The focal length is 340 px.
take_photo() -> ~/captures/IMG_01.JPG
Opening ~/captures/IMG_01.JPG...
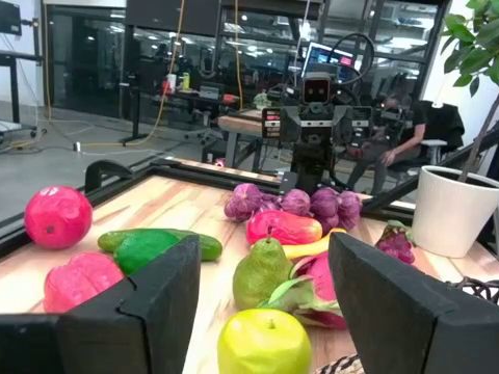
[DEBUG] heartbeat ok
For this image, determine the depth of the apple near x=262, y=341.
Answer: 24.8 cm
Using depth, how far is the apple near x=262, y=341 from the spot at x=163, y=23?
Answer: 456.6 cm
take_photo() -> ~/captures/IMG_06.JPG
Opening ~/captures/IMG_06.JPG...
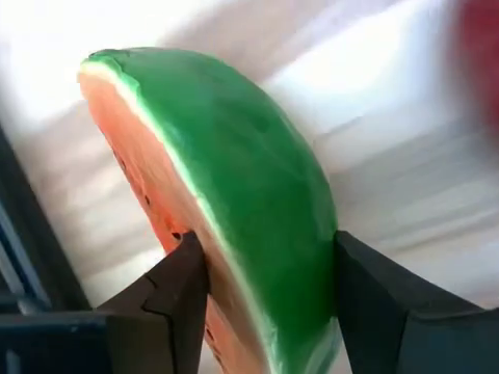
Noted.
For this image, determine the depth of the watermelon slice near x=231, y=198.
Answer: 7.7 cm
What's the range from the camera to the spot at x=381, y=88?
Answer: 12.9 cm
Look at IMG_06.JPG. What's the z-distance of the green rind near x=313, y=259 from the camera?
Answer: 8.8 cm
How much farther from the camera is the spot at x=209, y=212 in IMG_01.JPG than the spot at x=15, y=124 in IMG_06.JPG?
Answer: 45.1 cm
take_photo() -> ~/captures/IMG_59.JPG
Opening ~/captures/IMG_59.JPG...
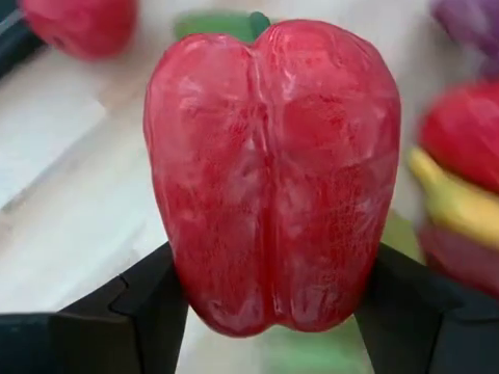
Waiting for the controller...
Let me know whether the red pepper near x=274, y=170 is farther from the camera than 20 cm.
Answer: No
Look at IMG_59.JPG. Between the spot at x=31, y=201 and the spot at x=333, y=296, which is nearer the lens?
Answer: The spot at x=333, y=296
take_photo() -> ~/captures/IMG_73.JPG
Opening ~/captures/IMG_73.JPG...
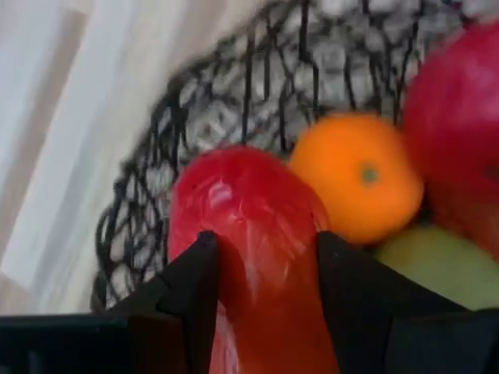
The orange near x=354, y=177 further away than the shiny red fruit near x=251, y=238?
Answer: Yes
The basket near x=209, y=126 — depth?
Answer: 27.7 cm
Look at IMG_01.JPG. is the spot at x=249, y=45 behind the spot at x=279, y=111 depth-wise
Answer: Yes
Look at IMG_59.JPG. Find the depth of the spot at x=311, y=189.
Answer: 7.6 cm
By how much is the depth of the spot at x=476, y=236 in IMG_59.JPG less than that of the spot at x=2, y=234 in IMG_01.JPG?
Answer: 19.2 cm
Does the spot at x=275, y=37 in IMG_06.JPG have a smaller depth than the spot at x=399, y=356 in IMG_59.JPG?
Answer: No
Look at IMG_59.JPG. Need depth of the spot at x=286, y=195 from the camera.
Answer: 7.7 cm
